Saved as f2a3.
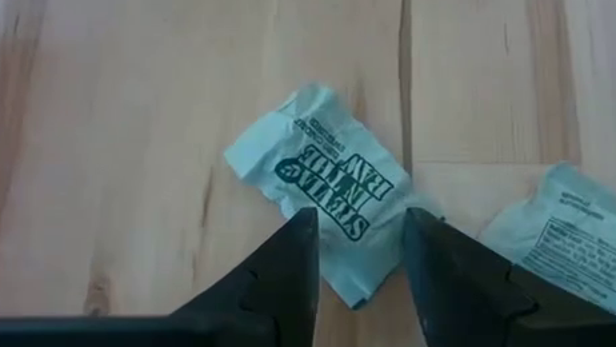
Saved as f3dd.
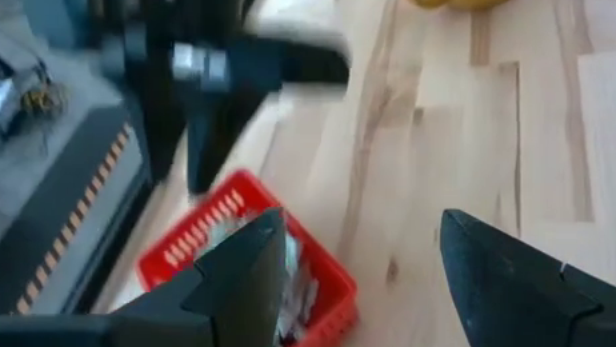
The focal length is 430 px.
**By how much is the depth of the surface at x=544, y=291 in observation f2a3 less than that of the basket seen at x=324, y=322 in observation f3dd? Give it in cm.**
18.3

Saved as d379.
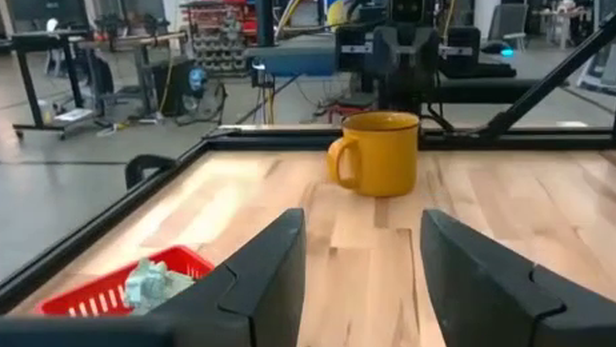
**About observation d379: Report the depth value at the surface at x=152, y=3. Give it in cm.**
442.3

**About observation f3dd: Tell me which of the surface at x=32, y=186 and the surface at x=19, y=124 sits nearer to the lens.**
surface at x=32, y=186

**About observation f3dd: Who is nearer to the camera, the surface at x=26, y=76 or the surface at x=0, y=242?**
surface at x=0, y=242

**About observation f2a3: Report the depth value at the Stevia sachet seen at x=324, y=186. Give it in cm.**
11.1

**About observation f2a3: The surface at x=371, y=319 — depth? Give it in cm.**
10.5

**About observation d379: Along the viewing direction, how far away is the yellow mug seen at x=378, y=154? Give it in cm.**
56.4

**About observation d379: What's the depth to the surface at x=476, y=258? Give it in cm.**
7.7

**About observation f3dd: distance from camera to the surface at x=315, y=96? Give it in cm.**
44.9

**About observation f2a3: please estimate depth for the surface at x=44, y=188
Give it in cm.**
12.6

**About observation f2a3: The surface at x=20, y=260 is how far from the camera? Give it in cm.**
12.3

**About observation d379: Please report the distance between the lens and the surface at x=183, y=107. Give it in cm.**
407.7

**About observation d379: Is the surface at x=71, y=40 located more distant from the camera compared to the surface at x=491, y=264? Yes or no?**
yes

